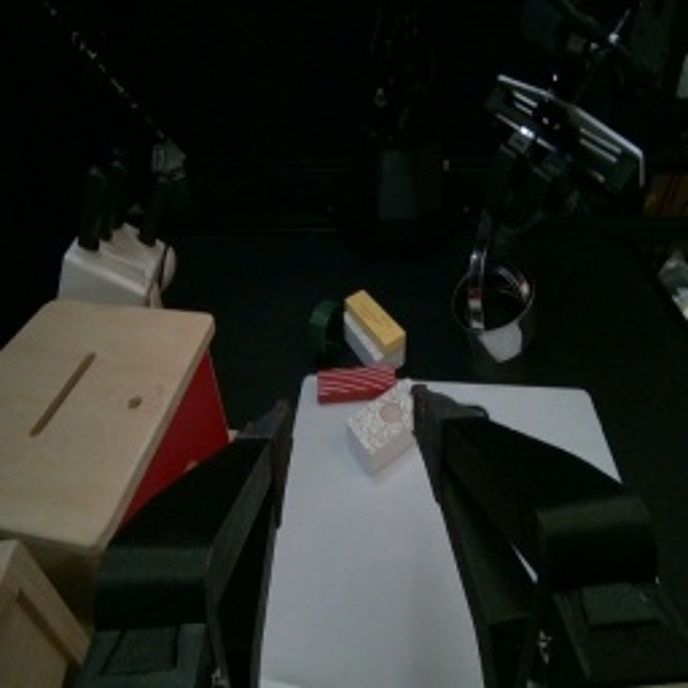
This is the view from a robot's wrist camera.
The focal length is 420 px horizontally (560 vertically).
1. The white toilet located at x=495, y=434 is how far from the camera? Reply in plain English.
I don't see the white toilet anywhere in the frame.
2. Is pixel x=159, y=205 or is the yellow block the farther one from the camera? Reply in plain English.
Seen from the camera, of pixel x=159, y=205 and the yellow block the further one is the yellow block.
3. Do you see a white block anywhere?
Yes
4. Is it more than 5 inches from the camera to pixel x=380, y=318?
Yes
